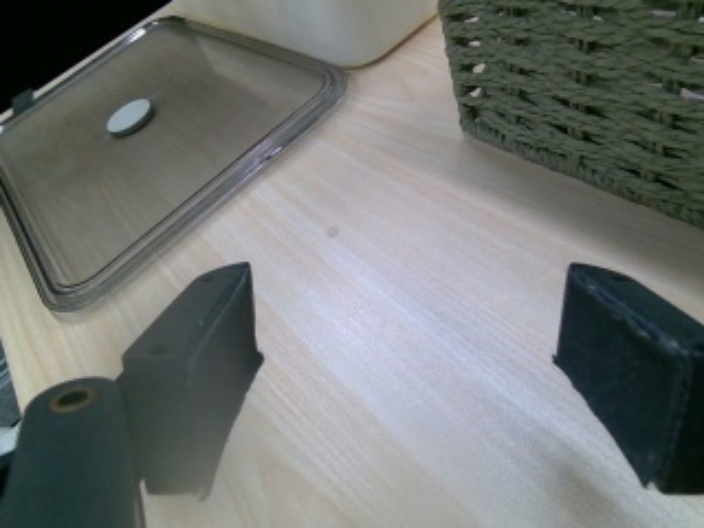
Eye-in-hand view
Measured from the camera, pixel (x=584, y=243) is 17 centimeters away.
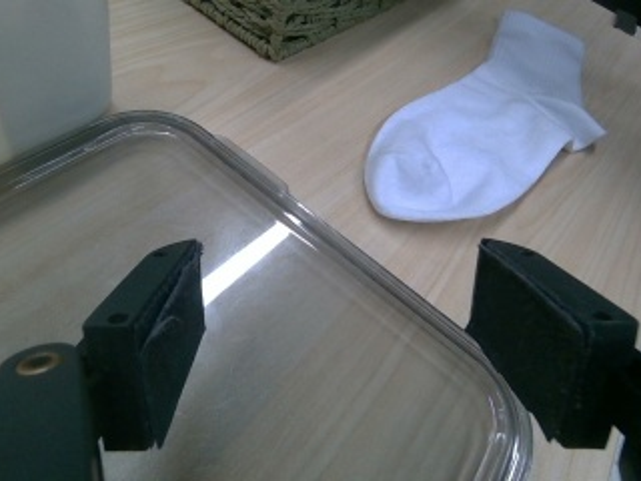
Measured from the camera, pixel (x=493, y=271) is 9 centimeters away.
